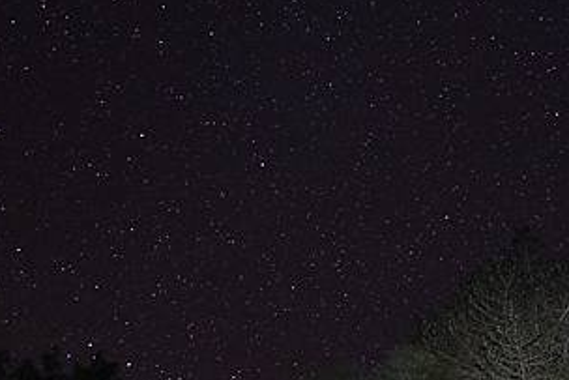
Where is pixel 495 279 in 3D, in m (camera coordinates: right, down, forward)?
(3.88, 1.67, 18.00)

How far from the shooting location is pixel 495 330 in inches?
701

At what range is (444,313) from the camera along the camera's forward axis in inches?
752

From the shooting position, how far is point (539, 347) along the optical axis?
17.5 meters

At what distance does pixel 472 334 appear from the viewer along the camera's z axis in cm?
1804

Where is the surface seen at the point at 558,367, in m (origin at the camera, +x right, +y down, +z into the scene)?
(4.85, 3.16, 17.20)

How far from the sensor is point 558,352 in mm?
17750

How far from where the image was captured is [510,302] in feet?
57.3

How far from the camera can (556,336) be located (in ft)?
58.0

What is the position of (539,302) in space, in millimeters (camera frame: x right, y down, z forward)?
(4667, 2062, 17772)

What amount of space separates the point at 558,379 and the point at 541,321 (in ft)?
3.91

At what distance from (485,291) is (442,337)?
141 cm

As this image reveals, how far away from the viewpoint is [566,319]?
17.7 m

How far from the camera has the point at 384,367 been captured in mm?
21628
